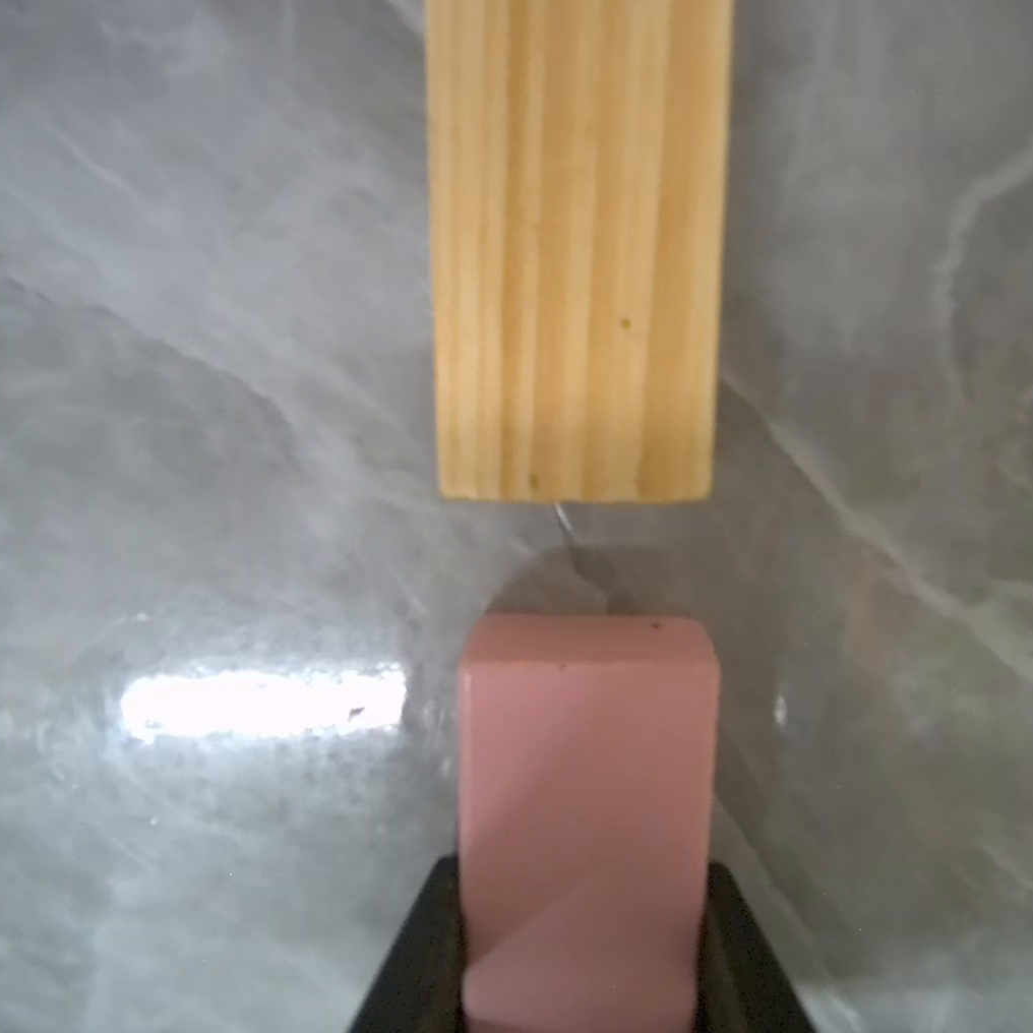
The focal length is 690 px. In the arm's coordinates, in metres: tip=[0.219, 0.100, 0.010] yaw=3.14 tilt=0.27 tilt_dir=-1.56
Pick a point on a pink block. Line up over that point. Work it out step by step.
Pink block: at (582, 728)
Going straight down, the gripper lands at: (590, 902)
Gap right in the picture ≈ -0.001 m
Gap up in the picture ≈ 0.031 m
Picture right, in the arm's axes = (cos(yaw), sin(yaw)) = (cos(3.14), sin(3.14)) = (-1.000, 0.002)
Picture up, in the arm's axes = (-sin(yaw), cos(yaw)) = (-0.002, -1.000)
Move = gap right * picture right + gap up * picture up = -0.001 * (-1.000, 0.002) + 0.031 * (-0.002, -1.000) = (0.001, -0.031) m
Target = tip + move = (0.219, 0.100) + (0.001, -0.031) = (0.220, 0.069) m
Length of the move = sqrt(0.001^2 + (-0.031)^2) = 0.031 m
Lined up before moving (within 0.02 m)? 0.031 >= 0.02, so no
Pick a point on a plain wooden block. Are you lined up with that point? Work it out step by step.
Plain wooden block: at (573, 210)
Going straight down, the gripper lands at: (590, 902)
Gap right in the picture ≈ -0.001 m
Gap up in the picture ≈ 0.082 m
Picture right, in the arm's axes = (cos(yaw), sin(yaw)) = (cos(3.14), sin(3.14)) = (-1.000, 0.002)
Picture up, in the arm's axes = (-sin(yaw), cos(yaw)) = (-0.002, -1.000)
Move = gap right * picture right + gap up * picture up = -0.001 * (-1.000, 0.002) + 0.082 * (-0.002, -1.000) = (0.001, -0.082) m
Target = tip + move = (0.219, 0.100) + (0.001, -0.082) = (0.220, 0.018) m
Length of the move = sqrt(0.001^2 + (-0.082)^2) = 0.082 m
Lined up (within 0.02 m)? 0.082 >= 0.02, so no
